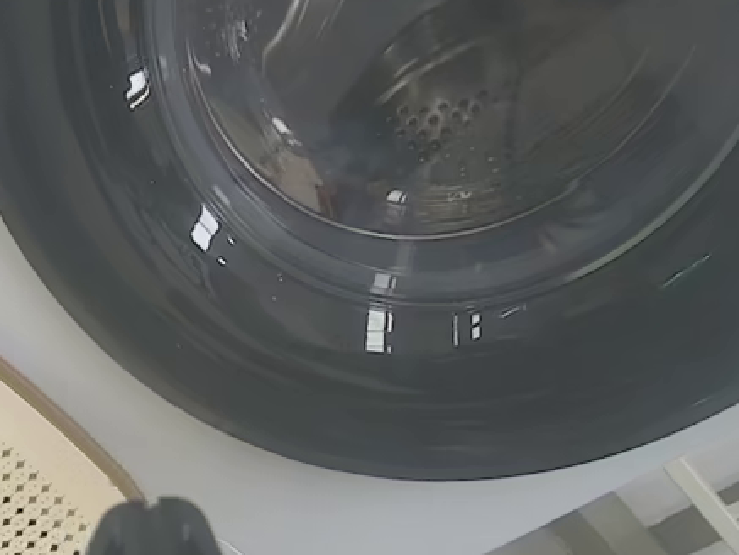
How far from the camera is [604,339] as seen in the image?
1.479ft

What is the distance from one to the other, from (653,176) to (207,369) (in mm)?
241

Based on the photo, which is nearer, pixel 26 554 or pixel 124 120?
pixel 124 120

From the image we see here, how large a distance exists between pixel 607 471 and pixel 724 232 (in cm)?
16.7

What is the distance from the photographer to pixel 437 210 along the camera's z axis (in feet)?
1.562

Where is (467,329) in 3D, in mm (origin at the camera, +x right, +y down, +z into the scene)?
(50, 29, 462)

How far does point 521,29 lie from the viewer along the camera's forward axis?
0.444 meters

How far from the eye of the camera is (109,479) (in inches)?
20.02

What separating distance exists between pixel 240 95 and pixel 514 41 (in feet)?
0.453

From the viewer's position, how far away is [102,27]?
0.394 m

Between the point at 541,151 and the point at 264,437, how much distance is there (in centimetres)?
21.1

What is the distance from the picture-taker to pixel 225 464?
0.530m

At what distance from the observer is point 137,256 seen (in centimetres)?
42.5

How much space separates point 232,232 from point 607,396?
0.694 feet

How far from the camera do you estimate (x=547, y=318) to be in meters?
0.455

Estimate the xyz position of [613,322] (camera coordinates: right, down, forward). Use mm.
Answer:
(118, 24, 450)

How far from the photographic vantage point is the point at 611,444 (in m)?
0.462

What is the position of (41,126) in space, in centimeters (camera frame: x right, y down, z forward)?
(-16.0, -7.6, 39.4)
